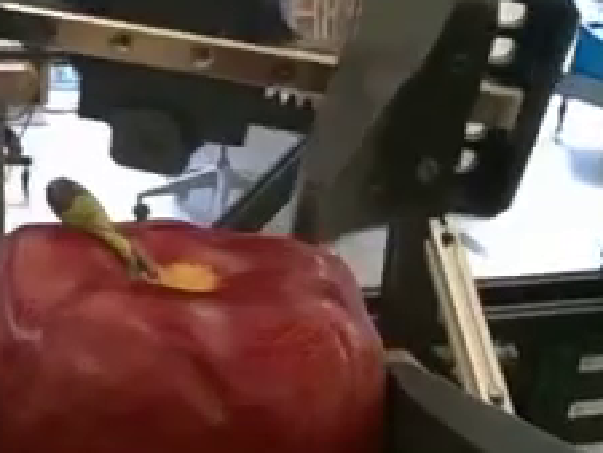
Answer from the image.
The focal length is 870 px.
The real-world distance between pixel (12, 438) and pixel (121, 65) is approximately 149 mm.
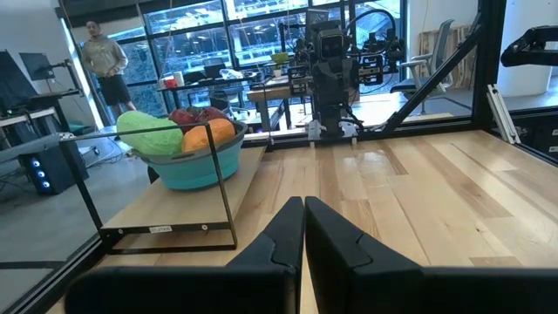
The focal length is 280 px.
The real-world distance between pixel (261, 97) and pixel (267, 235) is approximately 2074 mm.
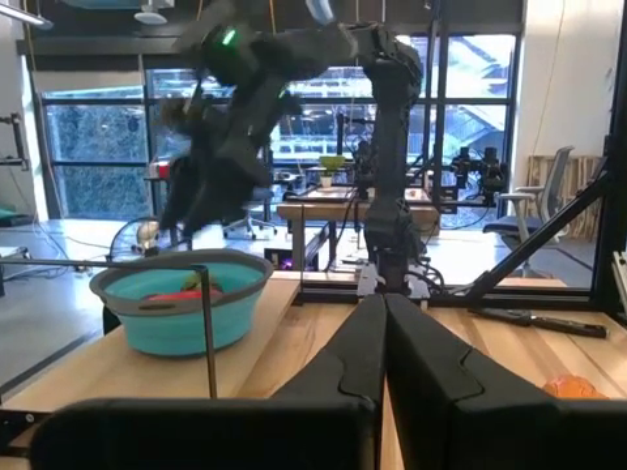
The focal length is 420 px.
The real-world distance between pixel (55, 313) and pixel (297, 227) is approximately 1976 mm.
